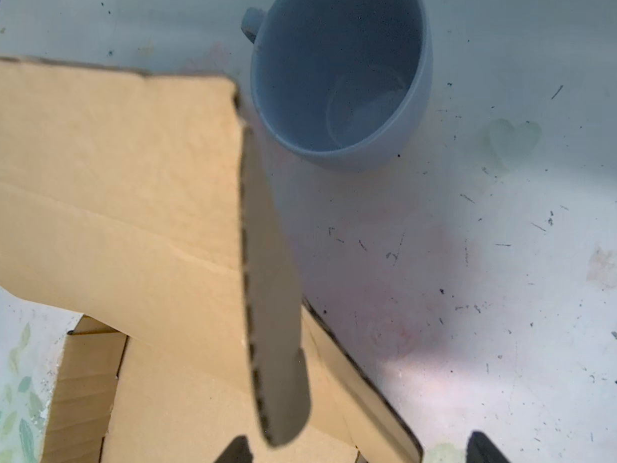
* **the cup vertical displacement from end effector boresight, wrist camera:** 9 centimetres up
* **the cup left/right from fingers:** 1 centimetre left
